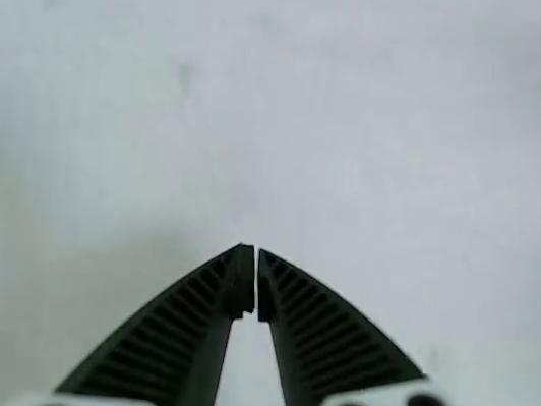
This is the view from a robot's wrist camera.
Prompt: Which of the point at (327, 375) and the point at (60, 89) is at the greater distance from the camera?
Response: the point at (60, 89)

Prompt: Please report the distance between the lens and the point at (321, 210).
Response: approximately 6.6 inches

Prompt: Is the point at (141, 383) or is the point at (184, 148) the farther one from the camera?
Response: the point at (184, 148)

